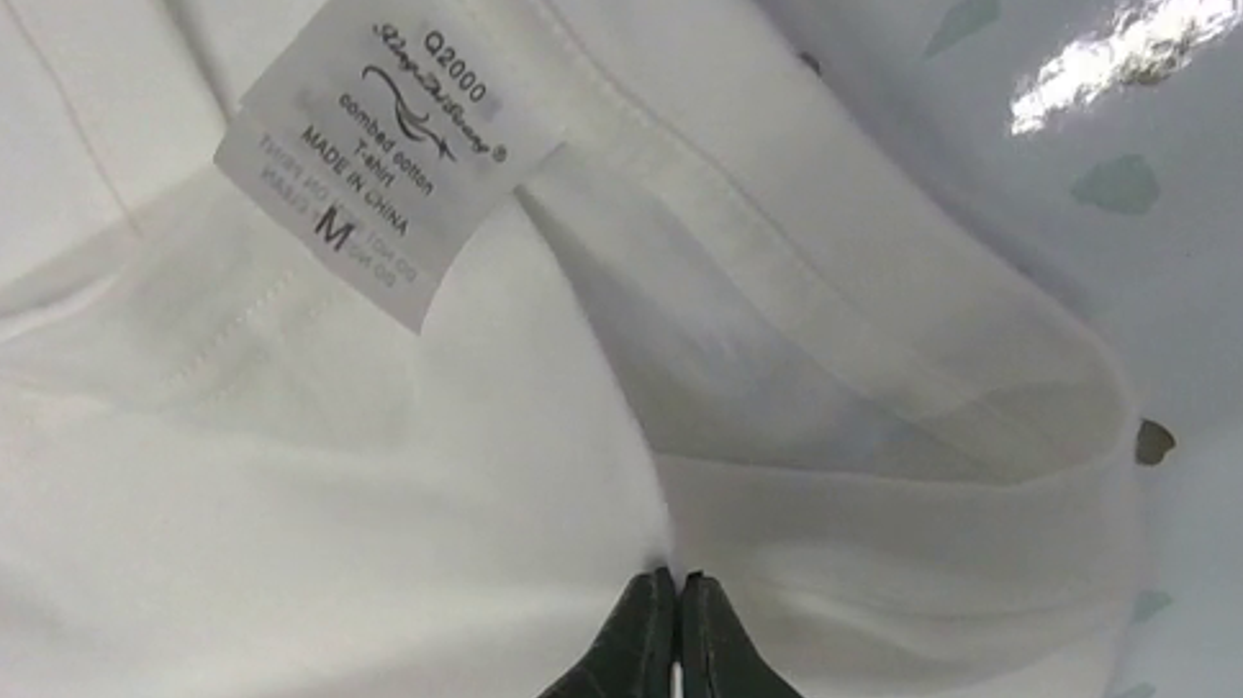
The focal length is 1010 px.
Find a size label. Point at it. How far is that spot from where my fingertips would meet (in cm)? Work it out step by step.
Where the fingertips would meet: pixel (678, 599), depth ≈ 14.9 cm
Size label: pixel (381, 134), depth ≈ 12.8 cm
Forward = object depth − fingertip depth = 12.8 − 14.9 = -2.1 cm
Right of the fingertips ≈ -3.8 cm
Down from the fingertips ≈ -6.1 cm
Distance = √(forward² + right² + down²) = √((-2.1)² + (-3.8)² + (-6.1)²) = 7.5 cm
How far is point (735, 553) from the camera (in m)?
0.157
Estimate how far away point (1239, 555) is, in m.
0.149
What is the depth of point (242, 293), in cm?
14.7
